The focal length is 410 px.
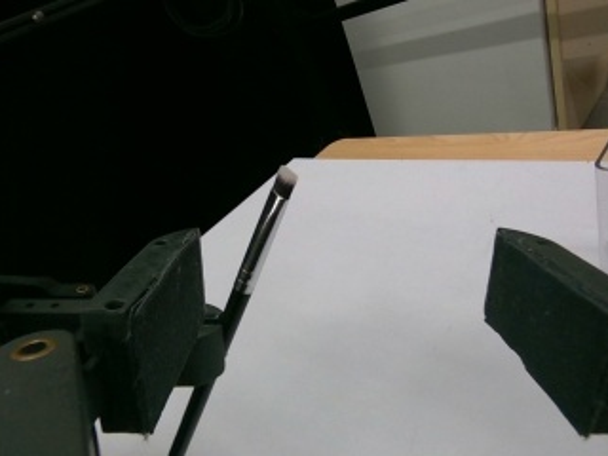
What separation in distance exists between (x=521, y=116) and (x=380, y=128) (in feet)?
1.935

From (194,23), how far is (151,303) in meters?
1.524

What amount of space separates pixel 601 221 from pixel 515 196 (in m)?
0.157

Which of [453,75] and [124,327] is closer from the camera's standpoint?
[124,327]

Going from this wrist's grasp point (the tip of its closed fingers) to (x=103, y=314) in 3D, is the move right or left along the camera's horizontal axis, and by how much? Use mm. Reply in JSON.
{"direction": "left", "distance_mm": 42}

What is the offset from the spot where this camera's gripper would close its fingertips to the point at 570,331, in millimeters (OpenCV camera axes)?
(37, 12, -41)

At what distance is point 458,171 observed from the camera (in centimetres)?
44.0

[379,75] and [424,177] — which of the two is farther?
[379,75]

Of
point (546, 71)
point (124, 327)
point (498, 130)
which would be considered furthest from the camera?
point (498, 130)

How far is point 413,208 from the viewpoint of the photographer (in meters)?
0.421

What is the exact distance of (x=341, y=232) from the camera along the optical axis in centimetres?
43.9

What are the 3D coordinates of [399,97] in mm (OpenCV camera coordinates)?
(394, -534, 1686)

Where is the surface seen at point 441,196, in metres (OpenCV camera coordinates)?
(0.140, -0.032, 0.417)

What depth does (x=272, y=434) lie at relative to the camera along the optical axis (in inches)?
10.86

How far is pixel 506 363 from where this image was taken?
0.249 metres

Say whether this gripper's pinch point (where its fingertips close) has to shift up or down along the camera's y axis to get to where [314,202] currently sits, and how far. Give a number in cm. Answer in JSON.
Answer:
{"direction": "up", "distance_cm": 3.8}

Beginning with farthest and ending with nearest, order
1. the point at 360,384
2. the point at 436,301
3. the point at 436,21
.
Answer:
the point at 436,21 → the point at 436,301 → the point at 360,384

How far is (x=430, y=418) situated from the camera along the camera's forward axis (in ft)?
0.791

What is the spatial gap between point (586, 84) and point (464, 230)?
147.6 centimetres

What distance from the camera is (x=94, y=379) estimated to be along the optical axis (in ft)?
0.219

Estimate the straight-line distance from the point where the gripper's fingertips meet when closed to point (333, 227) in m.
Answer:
0.343

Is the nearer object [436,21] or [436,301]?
[436,301]

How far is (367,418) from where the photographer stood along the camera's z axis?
257 mm

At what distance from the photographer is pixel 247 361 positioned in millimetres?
339

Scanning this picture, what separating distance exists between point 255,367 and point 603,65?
186.1 centimetres

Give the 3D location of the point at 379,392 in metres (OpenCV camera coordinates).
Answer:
(0.049, 0.108, 0.269)

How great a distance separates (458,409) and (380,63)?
63.38 inches
